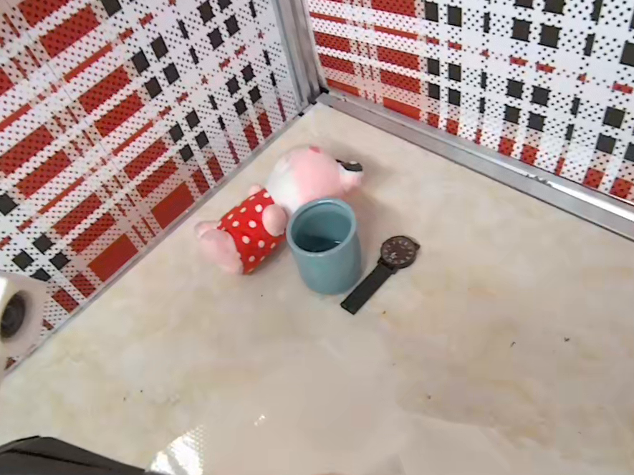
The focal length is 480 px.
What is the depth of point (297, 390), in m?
0.499
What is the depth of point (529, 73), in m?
0.536
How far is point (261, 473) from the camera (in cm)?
46.1
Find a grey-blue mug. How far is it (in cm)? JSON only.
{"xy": [329, 274], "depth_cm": 51.5}
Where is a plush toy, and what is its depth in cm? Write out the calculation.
Location: (239, 241)
Edges: (210, 260), (334, 160)
Size in the image = sqrt((334 - 210)^2 + (260 - 160)^2) = 159 px
Actual size ≈ 17.8 cm
Distance from the camera = focal length * actual size / size in the image = 480 * 17.8 / 159 = 53.7 cm
